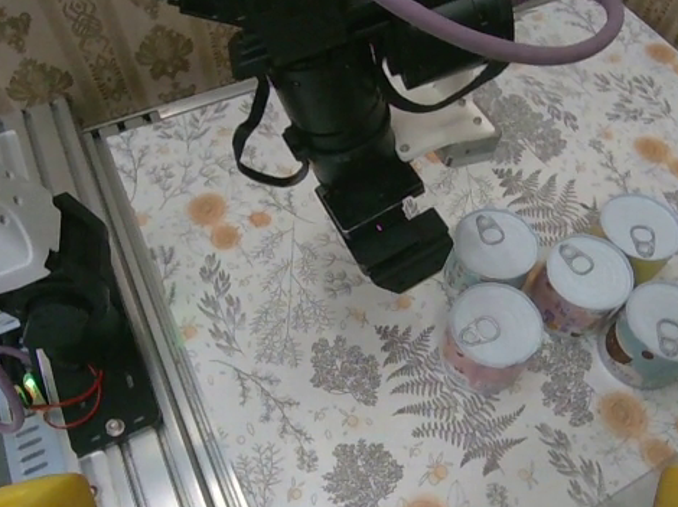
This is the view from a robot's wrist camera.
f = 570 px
Which direction in the camera image, left or right, would you advise sending the gripper so it ends up nearer the can located at (495,330)? Answer: right
Relative to the gripper in the camera image, which side does the duller grey pull-tab located at (577,261) occupy, right or left? Answer: right
